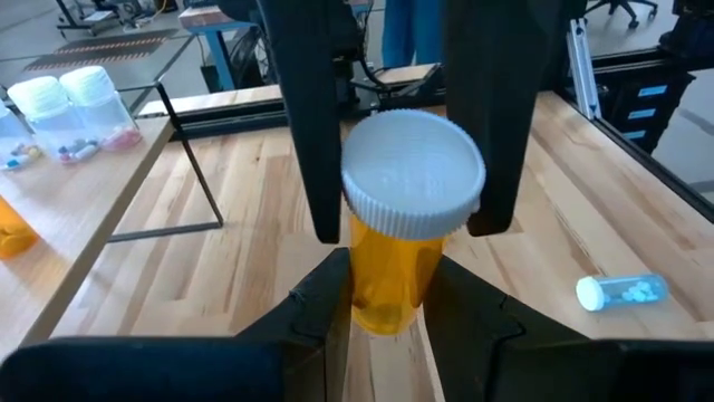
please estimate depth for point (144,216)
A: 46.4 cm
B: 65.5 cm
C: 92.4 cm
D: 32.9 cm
A
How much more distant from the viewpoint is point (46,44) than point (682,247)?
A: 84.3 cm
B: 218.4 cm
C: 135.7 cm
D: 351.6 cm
D
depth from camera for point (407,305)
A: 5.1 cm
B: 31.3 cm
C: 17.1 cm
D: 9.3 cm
D
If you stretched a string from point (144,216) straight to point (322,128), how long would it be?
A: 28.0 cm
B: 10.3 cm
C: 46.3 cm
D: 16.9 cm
C
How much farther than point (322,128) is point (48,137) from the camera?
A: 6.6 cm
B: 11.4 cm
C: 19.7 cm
C
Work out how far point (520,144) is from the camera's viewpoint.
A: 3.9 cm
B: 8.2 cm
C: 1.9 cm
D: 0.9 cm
B
